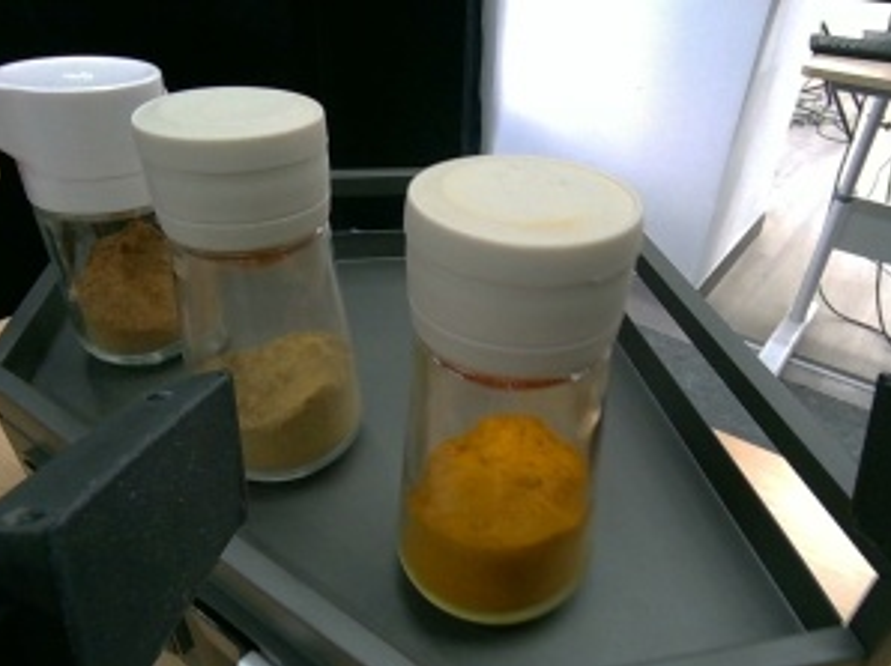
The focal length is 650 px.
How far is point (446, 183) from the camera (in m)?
0.15
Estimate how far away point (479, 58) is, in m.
1.58
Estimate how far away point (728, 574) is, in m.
0.21
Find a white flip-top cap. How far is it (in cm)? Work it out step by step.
Position in the image: (524, 222)
Opposite edges: (408, 265), (632, 265)
Span in pixels = 632 − 408 = 224 px
Actual span ≈ 4.7 cm
Distance = focal length × actual span ÷ span in pixels = 650 × 4.7 ÷ 224 = 13.6 cm
